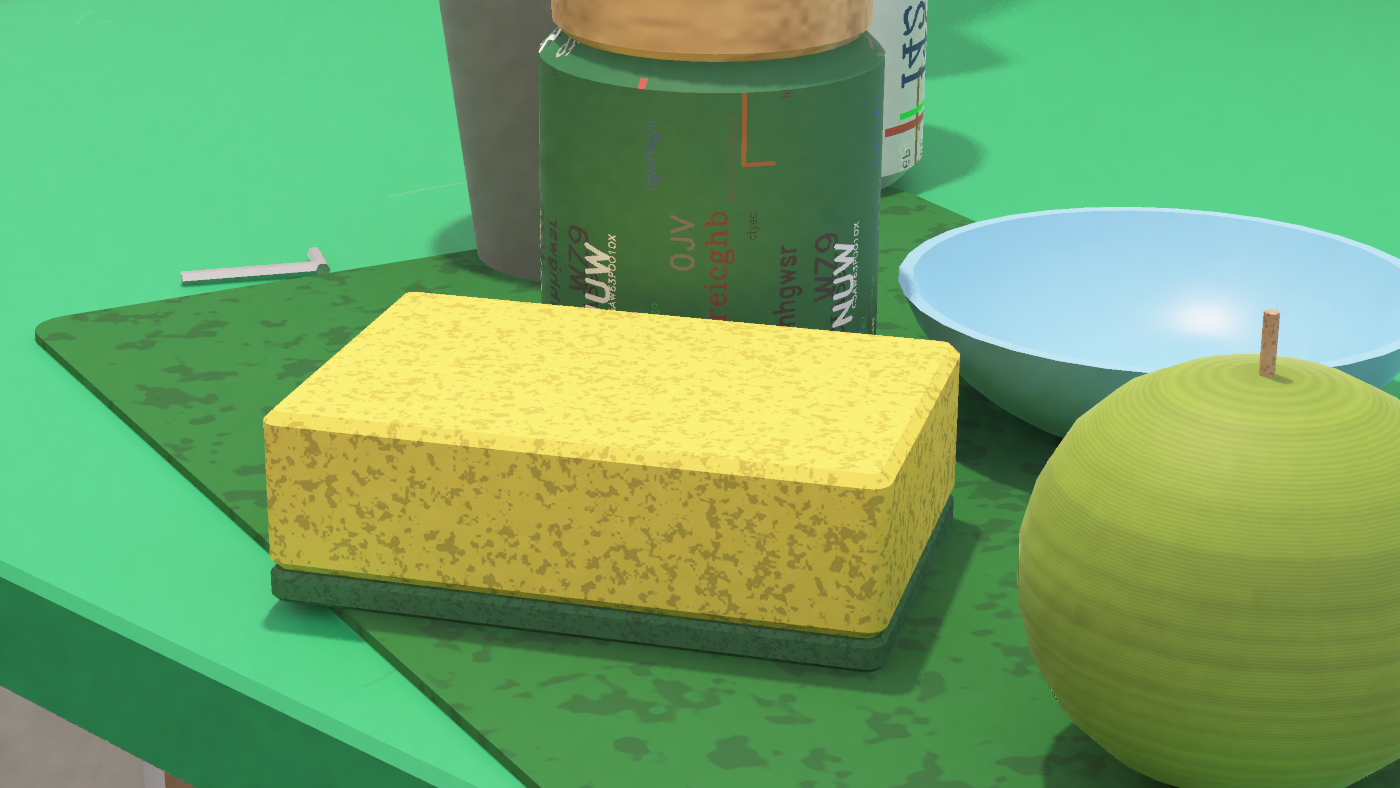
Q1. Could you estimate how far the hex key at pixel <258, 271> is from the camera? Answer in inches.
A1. 27.4 in.

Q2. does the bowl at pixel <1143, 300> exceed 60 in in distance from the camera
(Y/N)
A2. N.

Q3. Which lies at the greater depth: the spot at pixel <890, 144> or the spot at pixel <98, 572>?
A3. The spot at pixel <890, 144>.

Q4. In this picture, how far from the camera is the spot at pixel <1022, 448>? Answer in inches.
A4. 23.3 in.

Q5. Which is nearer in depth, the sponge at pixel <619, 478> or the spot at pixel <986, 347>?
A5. The sponge at pixel <619, 478>.

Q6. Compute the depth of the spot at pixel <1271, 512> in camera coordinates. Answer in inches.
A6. 16.3 in.

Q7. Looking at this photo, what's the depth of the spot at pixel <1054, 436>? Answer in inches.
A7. 23.5 in.

